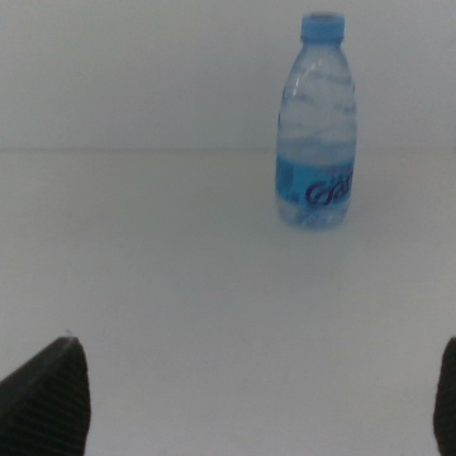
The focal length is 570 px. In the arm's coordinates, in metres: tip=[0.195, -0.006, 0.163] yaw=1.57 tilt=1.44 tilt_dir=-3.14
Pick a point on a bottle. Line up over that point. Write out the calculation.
Bottle: pixel (316, 143)
Going straight down, the gripper lands: below the image
Gap right in the image ≈ 0.056 m
Gap up in the image ≈ 0.336 m
Image right, in the arm's axes = (cos(yaw), sin(yaw)) = (cos(1.57), sin(1.57)) = (0.001, 1.000)
Image up, in the arm's axes = (-sin(yaw), cos(yaw)) = (-1.000, 0.001)
Move = gap right · image right + gap up · image up = 0.056 · (0.001, 1.000) + 0.336 · (-1.000, 0.001) = (-0.336, 0.056) m
Target = tip + move = (0.195, -0.006) + (-0.336, 0.056) = (-0.141, 0.050) m
Length of the move = √((-0.336)² + 0.056²) = 0.341 m
Already lined up (within 0.02 m)? 0.341 ≥ 0.02, so no
